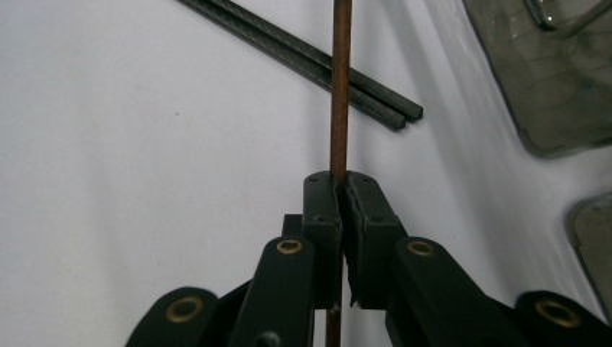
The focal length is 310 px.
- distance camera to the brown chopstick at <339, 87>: 8.9 centimeters.
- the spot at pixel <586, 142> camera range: 9.8 centimeters.
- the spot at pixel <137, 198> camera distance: 12.7 centimeters.
